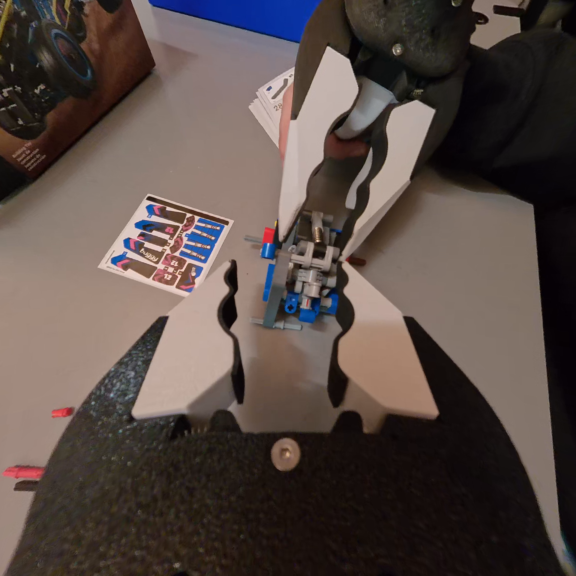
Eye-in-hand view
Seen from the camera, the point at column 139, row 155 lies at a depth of 24 cm.
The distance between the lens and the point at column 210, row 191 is 23 cm.
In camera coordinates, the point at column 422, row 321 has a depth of 19 cm.
